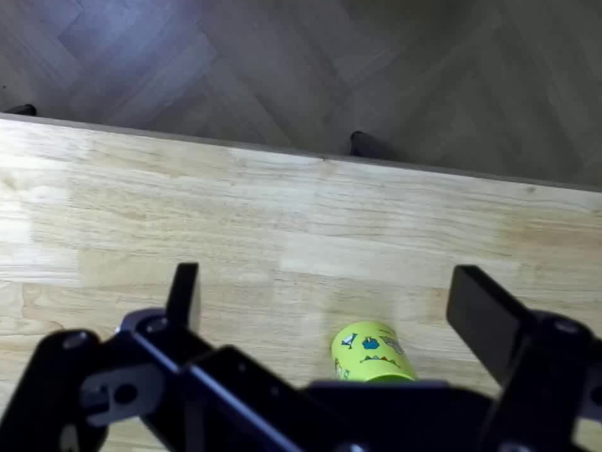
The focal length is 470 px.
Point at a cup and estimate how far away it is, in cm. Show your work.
Location: (368, 354)
Opposite edges: (331, 351), (404, 351)
Apparent size = 404 - 331 = 73 px
Real size: about 8.4 cm
Distance = focal length * real size / apparent size = 470 * 8.4 / 73 = 54.1 cm
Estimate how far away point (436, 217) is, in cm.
52.1
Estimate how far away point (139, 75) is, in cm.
136.5
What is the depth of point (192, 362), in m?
0.094
